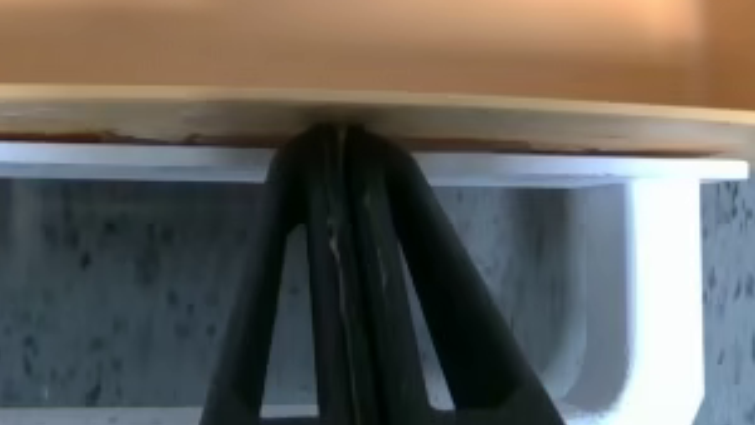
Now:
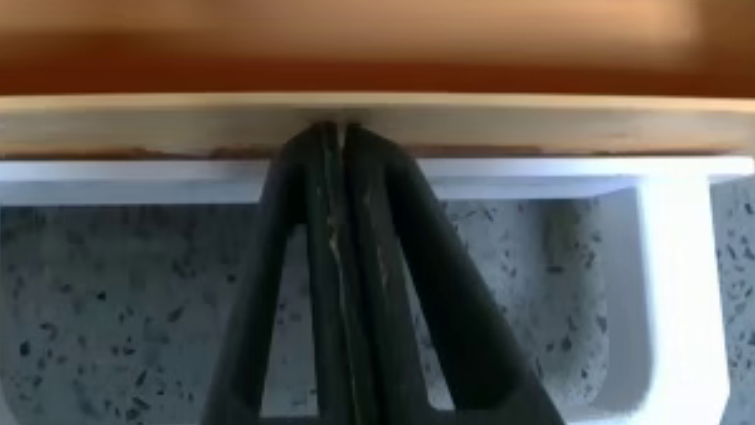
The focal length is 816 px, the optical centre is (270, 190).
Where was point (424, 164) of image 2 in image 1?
on the gripper
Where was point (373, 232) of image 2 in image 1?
on the gripper
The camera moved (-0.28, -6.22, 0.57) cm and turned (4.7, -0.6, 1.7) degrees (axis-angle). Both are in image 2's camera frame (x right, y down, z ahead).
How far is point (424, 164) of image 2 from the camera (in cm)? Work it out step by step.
Same point in image 1: it moves with the camera, so can't triangulate
Depth by eye ~ 13.4 cm
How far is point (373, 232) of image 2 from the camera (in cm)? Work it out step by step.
Same point in image 1: it moves with the camera, so can't triangulate
Depth by eye ~ 9.7 cm
